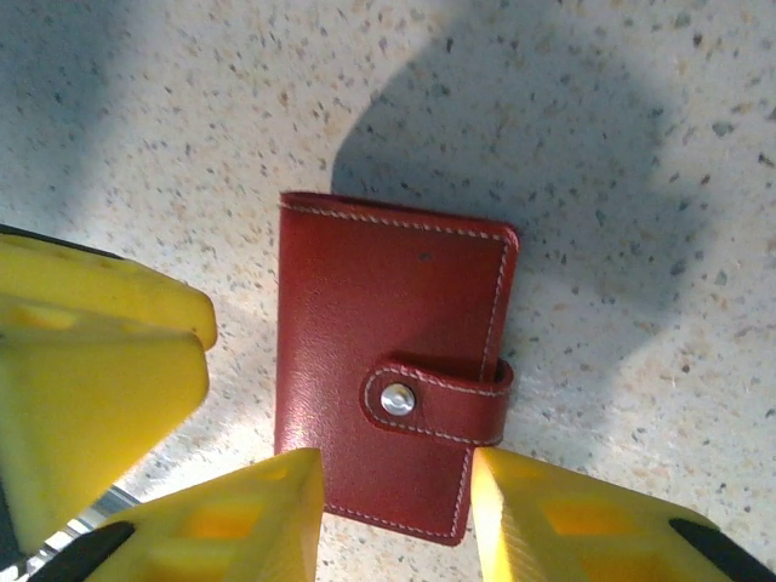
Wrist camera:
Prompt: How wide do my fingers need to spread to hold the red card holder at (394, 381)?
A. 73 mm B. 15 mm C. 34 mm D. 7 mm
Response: A.

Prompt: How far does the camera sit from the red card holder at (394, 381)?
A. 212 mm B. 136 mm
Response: B.

